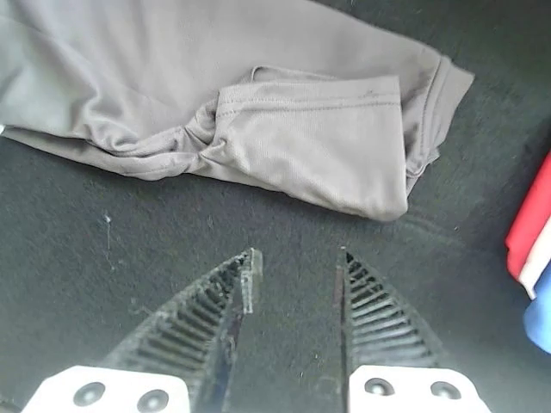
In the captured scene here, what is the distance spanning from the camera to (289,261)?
0.941 ft

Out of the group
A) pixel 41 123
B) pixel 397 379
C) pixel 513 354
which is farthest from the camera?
pixel 513 354

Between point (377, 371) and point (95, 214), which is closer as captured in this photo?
point (377, 371)

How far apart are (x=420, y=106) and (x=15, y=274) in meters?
0.302

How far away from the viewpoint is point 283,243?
0.935ft

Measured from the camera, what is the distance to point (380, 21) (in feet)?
0.894

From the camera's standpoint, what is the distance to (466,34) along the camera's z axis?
0.277 m

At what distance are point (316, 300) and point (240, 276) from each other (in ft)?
0.608

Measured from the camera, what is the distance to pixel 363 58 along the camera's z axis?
0.882 feet

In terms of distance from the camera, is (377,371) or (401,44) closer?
(377,371)

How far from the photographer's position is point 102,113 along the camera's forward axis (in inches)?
9.73

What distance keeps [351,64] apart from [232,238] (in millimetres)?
147

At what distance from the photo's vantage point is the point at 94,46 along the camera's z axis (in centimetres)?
25.2

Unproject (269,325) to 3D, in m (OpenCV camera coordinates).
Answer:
(-0.001, 0.093, 0.292)

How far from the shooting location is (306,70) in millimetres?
265

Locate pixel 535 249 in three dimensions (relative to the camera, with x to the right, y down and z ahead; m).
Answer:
(0.176, 0.033, 0.262)

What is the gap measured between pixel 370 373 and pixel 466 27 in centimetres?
28.0

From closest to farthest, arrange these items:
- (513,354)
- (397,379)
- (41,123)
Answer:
(397,379), (41,123), (513,354)

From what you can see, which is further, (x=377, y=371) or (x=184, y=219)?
(x=184, y=219)

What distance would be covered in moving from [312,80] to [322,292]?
0.499 feet

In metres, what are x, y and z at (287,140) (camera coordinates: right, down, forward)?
(0.010, -0.038, 0.250)

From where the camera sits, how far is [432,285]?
298 mm

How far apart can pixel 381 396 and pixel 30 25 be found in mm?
285
